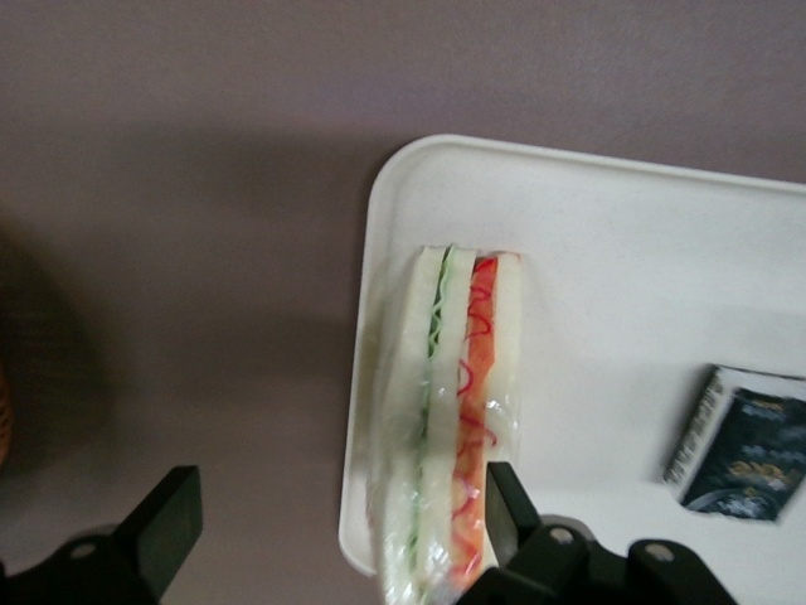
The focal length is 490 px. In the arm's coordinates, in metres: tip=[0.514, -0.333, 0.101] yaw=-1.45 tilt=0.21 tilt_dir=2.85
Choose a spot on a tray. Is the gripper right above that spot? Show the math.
Tray: pixel (664, 270)
Spot straight below the gripper: (385, 399)
Error right in the image ≈ 0.129 m
Error up in the image ≈ 0.041 m
Image right, in the arm's axes = (cos(yaw), sin(yaw)) = (cos(-1.45), sin(-1.45)) = (0.121, -0.993)
Image up, in the arm's axes = (-sin(yaw), cos(yaw)) = (0.993, 0.121)
Move = error right × image right + error up × image up = 0.129 × (0.121, -0.993) + 0.041 × (0.993, 0.121) = (0.056, -0.123) m
Goal = tip + move = (0.514, -0.333) + (0.056, -0.123) = (0.570, -0.456) m
Distance to move = √(0.056² + (-0.123)²) = 0.135 m
Lined up (within 0.02 m)? 0.135 ≥ 0.02, so no
